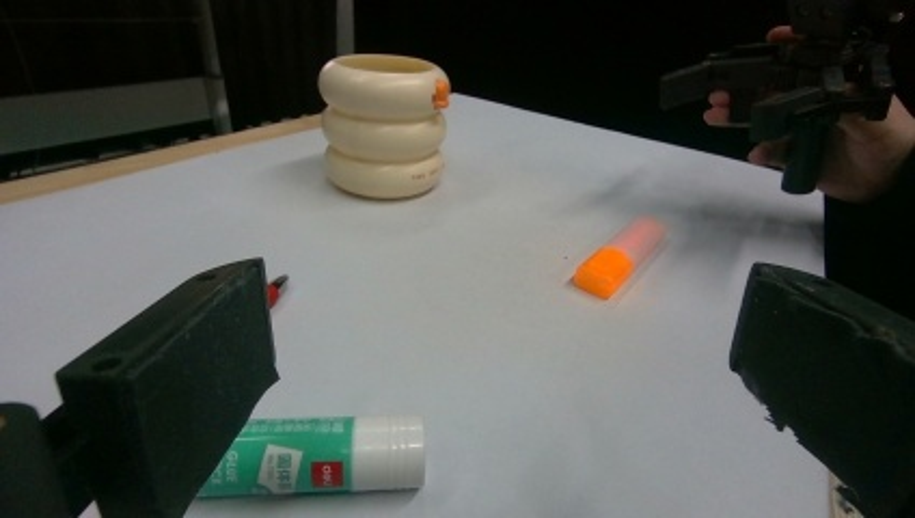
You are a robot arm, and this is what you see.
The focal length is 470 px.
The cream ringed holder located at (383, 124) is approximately 9.8 centimeters in width.
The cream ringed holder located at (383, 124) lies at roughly 35.4 centimeters from the camera.
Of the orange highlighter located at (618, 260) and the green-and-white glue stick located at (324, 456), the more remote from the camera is the orange highlighter.
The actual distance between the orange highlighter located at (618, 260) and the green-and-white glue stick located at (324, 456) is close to 21.8 centimeters.
